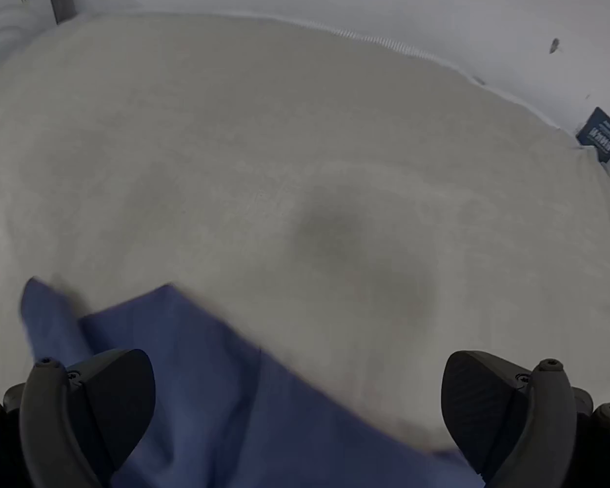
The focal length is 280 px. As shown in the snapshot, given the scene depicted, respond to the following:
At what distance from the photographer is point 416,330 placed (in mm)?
176

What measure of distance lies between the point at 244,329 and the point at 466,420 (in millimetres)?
130

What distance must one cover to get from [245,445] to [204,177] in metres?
0.196

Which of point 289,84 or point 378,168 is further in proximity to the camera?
point 289,84

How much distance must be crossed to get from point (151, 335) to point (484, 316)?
9.40 inches

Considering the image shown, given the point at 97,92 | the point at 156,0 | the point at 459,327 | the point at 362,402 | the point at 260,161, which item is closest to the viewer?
the point at 362,402

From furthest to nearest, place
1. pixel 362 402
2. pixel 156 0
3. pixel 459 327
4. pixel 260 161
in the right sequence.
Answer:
pixel 156 0 → pixel 260 161 → pixel 459 327 → pixel 362 402

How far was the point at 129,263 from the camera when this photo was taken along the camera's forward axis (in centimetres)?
17.0

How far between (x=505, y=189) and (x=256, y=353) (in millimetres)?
314

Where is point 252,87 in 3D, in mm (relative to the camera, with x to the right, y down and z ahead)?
(-63, -187, 294)

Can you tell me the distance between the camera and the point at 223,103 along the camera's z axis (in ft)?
0.883

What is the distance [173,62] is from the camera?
313 millimetres

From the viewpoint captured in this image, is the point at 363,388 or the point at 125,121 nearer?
the point at 363,388

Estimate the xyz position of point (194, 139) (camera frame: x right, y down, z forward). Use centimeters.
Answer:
(-10.4, -9.7, 23.6)

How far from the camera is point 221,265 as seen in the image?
0.593 feet

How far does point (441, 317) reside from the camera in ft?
0.600

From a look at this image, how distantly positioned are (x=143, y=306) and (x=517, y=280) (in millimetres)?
303

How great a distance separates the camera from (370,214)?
0.219 meters

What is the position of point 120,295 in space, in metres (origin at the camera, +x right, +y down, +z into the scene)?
(-0.123, 0.036, 0.158)

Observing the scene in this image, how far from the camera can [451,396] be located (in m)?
0.078

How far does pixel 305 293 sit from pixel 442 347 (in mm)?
105

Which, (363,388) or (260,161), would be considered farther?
(260,161)

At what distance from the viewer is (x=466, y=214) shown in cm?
23.7
